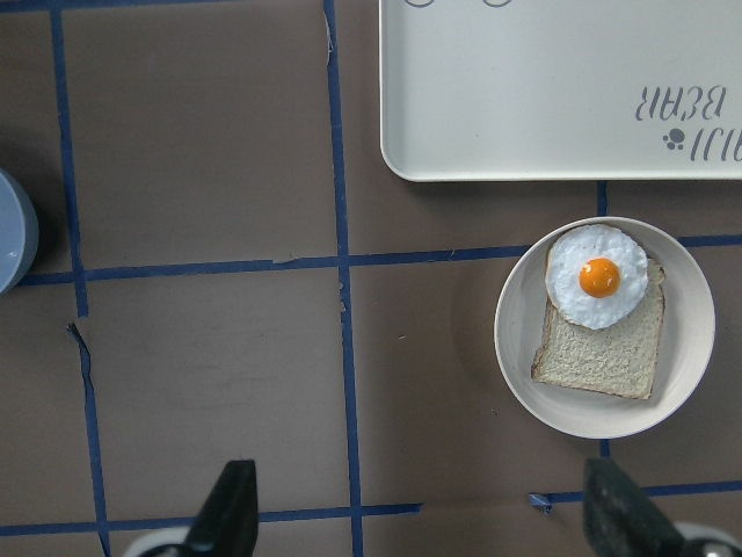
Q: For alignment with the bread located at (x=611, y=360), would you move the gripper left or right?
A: Going by the photo, right.
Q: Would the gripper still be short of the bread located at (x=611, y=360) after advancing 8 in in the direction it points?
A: Yes.
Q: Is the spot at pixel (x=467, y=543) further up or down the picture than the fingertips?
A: The spot at pixel (x=467, y=543) is further down in the picture.
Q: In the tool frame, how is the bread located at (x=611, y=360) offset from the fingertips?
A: Shift 8.0 in to the right, 2.0 in down and 12.7 in forward.
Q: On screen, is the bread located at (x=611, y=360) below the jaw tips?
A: No.
